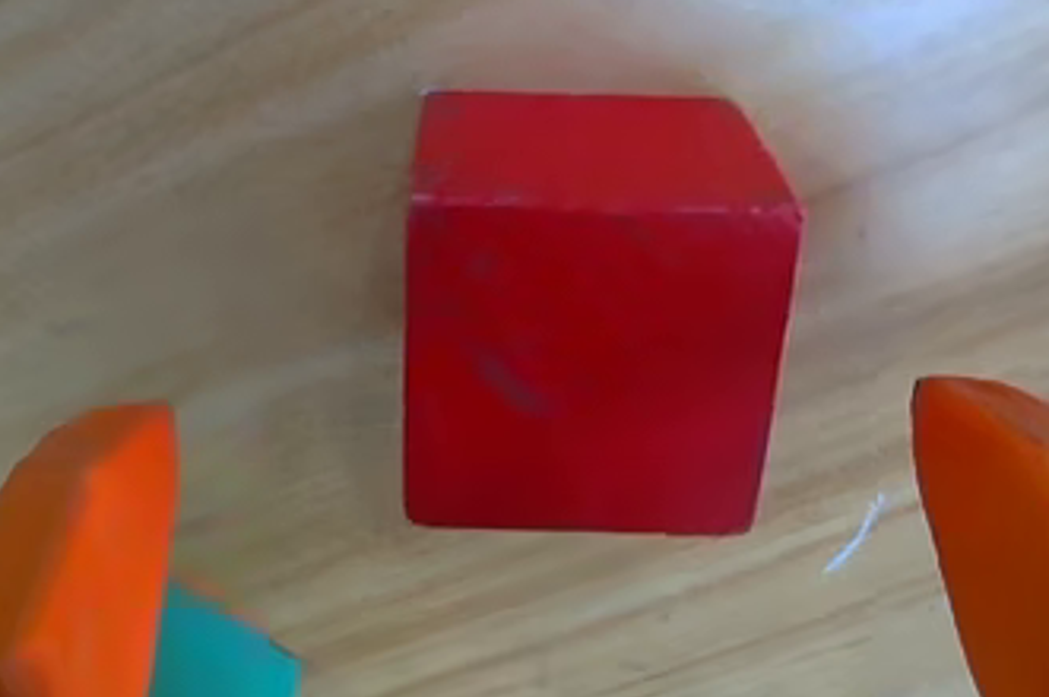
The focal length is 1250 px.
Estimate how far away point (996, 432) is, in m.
0.123
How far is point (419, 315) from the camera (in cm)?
13.0
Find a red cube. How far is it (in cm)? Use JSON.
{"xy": [603, 242], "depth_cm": 12.6}
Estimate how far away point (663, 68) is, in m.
0.158
